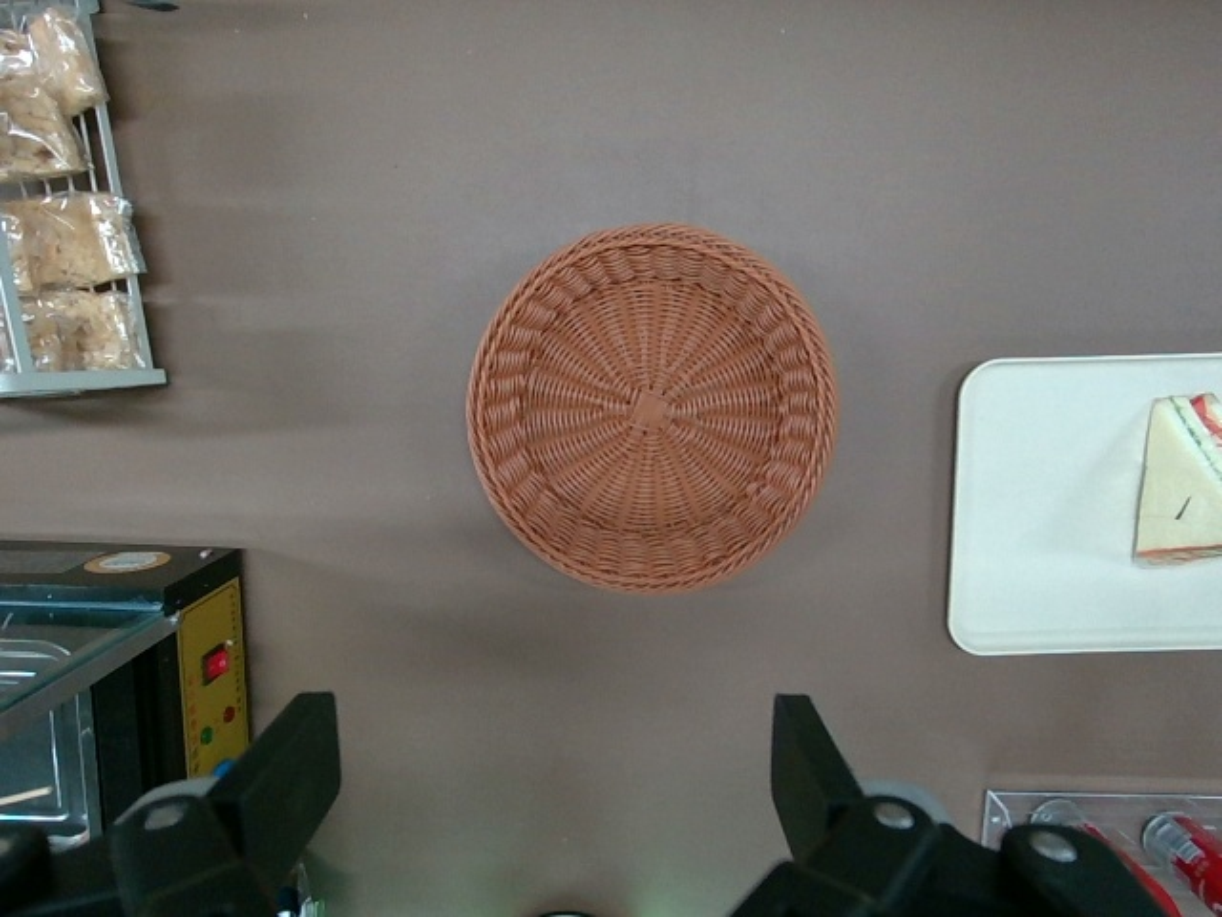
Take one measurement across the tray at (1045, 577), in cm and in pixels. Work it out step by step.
Physical size ≈ 26.4 cm
Opposite edges: (1084, 358), (1084, 650)
Size in the image = 650 - 358 = 292 px
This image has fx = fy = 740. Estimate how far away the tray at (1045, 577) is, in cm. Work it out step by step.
Depth = focal length · physical size / size in the image = 740 · 26.4 / 292 = 66.9 cm
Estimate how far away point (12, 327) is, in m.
0.53
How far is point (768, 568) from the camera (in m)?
0.66
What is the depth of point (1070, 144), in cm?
60.4
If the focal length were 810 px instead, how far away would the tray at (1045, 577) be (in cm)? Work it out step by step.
Depth = focal length · physical size / size in the image = 810 · 26.4 / 292 = 73.2 cm
